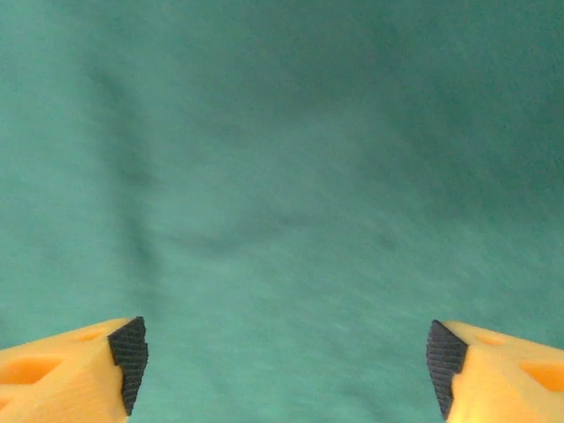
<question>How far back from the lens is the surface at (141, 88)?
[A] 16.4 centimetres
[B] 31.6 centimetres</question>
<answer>[A]</answer>
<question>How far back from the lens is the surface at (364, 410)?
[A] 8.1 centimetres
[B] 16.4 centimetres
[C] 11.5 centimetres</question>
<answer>[B]</answer>
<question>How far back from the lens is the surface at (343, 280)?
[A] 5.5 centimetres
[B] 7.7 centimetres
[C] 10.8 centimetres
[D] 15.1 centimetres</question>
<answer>[D]</answer>
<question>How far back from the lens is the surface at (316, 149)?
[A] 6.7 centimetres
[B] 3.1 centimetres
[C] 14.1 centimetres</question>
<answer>[C]</answer>
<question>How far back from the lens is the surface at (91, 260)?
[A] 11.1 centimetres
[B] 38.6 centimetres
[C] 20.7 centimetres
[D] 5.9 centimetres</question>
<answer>[C]</answer>
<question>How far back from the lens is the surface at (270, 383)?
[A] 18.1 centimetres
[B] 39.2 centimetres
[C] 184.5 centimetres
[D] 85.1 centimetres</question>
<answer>[A]</answer>
